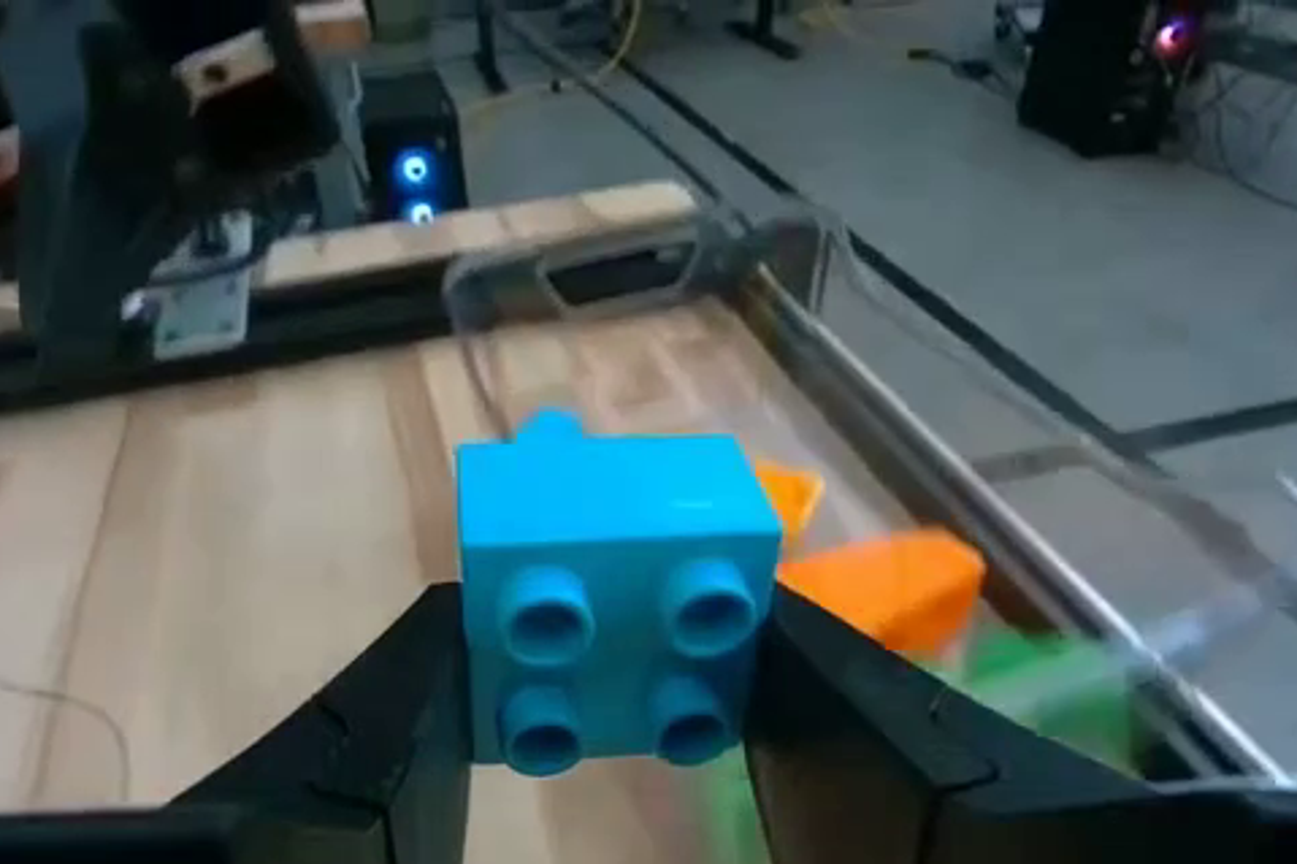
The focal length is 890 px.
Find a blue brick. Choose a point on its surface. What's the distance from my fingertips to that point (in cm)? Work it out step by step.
Where the fingertips would meet: at (619, 630), depth ≈ 10.9 cm
Blue brick: at (616, 605), depth ≈ 9.0 cm
Ahead = object depth - fingertip depth = 9.0 - 10.9 = -1.9 cm
Right of the fingertips ≈ -0.2 cm
Down from the fingertips ≈ -0.6 cm
Total distance = sqrt(ahead^2 + right^2 + down^2) = sqrt((-1.9)^2 + (-0.2)^2 + (-0.6)^2) = 2.0 cm
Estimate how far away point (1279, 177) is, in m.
2.506
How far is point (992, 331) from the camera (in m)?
2.023
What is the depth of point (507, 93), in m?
3.608
